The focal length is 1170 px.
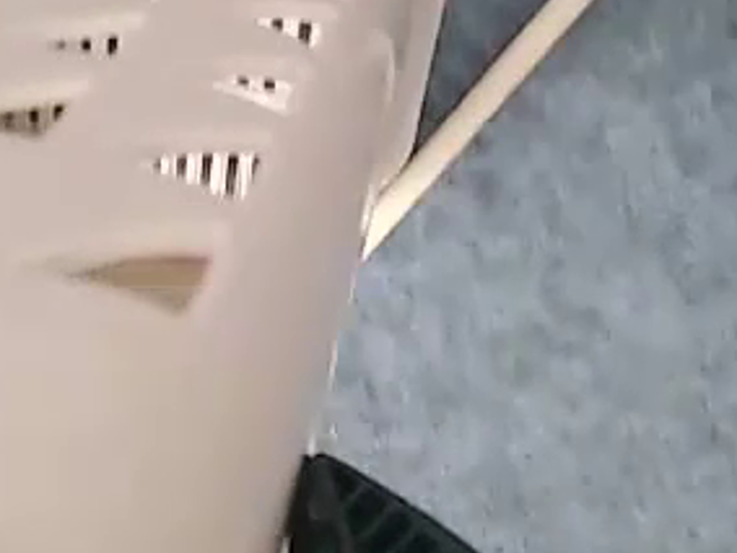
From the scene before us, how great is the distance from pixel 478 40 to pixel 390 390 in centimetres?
7.0

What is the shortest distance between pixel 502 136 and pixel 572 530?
3.19 inches

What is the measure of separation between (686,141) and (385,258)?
6.1 cm

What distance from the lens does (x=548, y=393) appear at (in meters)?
0.231

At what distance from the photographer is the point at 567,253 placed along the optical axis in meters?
0.225

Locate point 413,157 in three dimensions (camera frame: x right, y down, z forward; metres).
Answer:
(0.009, -0.023, 0.223)

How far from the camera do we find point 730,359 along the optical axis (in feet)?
0.745

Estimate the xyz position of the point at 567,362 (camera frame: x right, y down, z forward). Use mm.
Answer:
(39, 17, 229)

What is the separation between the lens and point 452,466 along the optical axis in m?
0.236

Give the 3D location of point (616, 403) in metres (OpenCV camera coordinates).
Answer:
(0.049, 0.025, 0.231)

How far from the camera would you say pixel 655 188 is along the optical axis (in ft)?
0.726

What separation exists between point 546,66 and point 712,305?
0.056 metres

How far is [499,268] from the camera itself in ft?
0.744

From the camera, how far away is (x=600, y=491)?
23.4 cm

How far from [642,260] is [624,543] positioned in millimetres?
58

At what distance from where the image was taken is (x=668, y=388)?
0.752ft

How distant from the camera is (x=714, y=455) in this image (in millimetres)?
231
